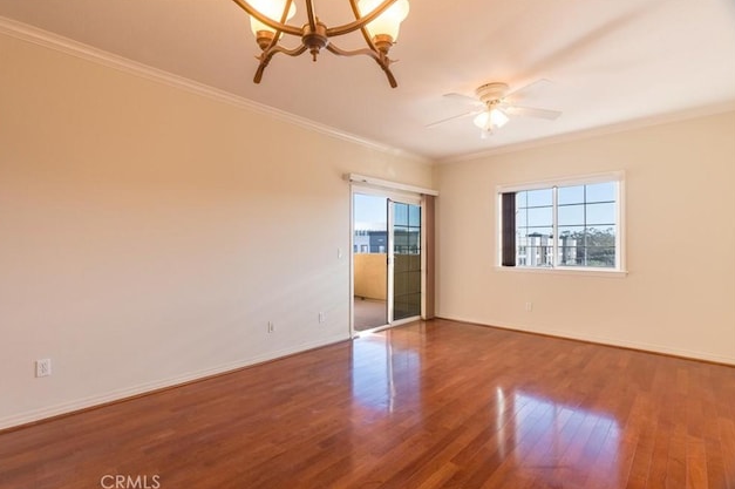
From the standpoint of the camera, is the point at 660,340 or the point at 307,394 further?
the point at 660,340

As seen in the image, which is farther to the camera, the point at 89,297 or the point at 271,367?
the point at 271,367

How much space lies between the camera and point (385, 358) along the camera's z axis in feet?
13.2

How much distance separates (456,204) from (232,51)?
4194 millimetres

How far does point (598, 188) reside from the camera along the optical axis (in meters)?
4.71

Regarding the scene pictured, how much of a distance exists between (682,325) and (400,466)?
12.9 ft

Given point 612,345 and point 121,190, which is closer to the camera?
point 121,190

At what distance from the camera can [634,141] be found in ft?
14.3

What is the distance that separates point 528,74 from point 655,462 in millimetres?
2922

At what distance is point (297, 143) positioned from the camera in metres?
4.23

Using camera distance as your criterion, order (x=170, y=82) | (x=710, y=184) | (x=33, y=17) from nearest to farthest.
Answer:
(x=33, y=17), (x=170, y=82), (x=710, y=184)

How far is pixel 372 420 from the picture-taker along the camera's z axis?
2585mm

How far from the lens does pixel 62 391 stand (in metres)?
2.63

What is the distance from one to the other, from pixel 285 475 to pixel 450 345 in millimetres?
2928

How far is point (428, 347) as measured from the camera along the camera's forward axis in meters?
4.41

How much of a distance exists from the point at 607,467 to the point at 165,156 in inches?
155

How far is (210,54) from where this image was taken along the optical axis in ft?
9.21

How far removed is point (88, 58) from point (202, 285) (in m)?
2.02

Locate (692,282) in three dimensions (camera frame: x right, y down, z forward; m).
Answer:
(3.61, 0.41, 4.00)

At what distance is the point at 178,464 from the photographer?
2.07 meters

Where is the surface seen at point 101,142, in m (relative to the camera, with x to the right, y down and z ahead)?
(-2.10, -0.81, 2.81)

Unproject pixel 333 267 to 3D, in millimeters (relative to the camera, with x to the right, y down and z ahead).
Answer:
(-438, 298, 4585)

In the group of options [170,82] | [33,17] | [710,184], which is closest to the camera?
[33,17]
